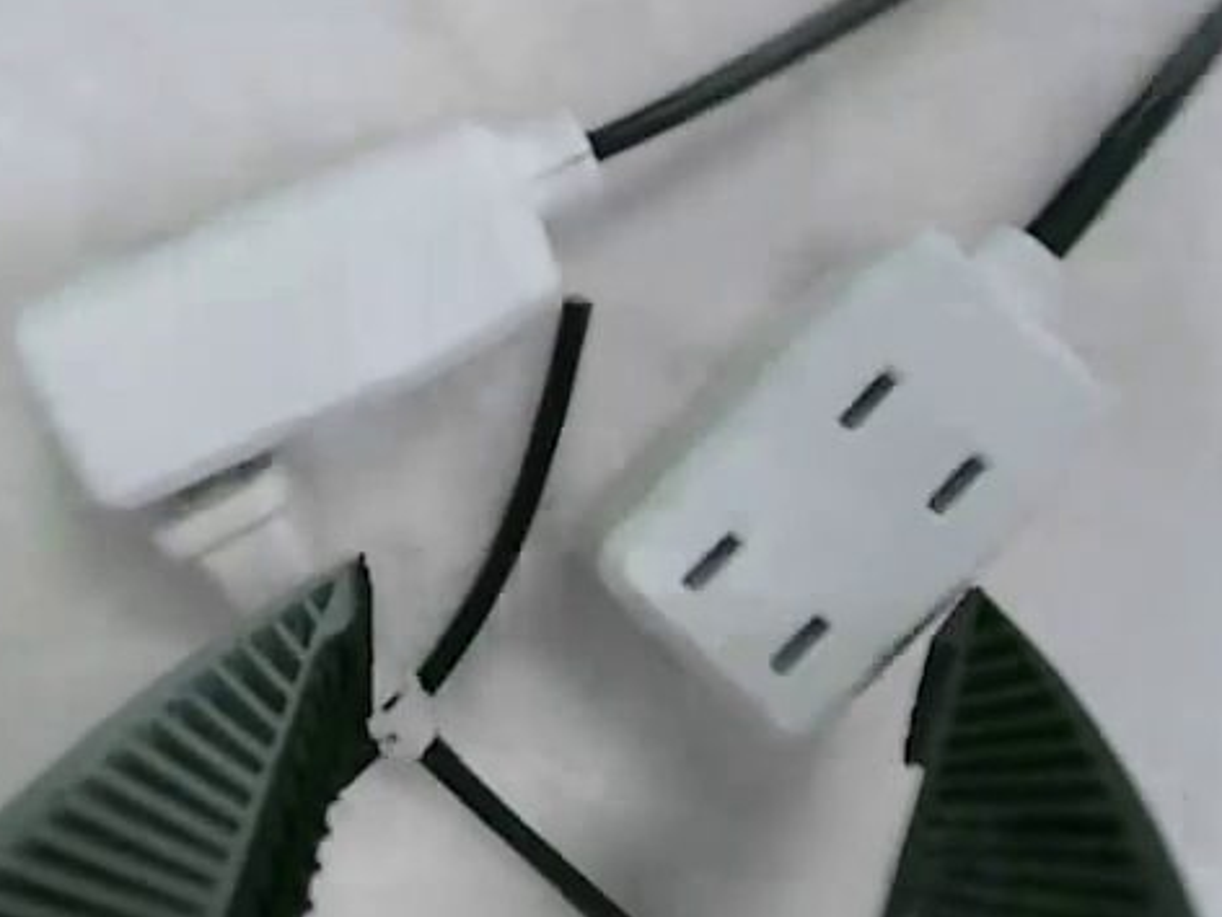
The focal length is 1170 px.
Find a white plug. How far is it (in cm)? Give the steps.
Location: (819, 503)
Endpoints: (676, 649), (1055, 270)
Size in the image = sqrt((1055 - 676)^2 + (649 - 270)^2) = 536 px
Real size: about 5.9 cm
Distance = focal length * real size / size in the image = 1170 * 5.9 / 536 = 12.9 cm
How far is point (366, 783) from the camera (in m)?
0.142
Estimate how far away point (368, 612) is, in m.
0.118
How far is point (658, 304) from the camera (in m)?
0.132
